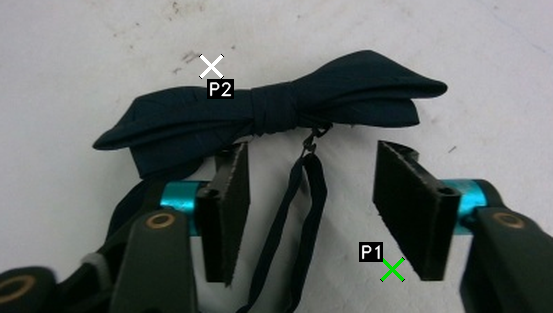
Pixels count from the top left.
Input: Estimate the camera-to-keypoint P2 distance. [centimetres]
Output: I'd estimate 14.6cm.
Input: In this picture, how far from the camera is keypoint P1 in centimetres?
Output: 11.7cm or so.
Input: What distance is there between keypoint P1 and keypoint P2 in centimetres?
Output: Somewhere around 12.0cm.
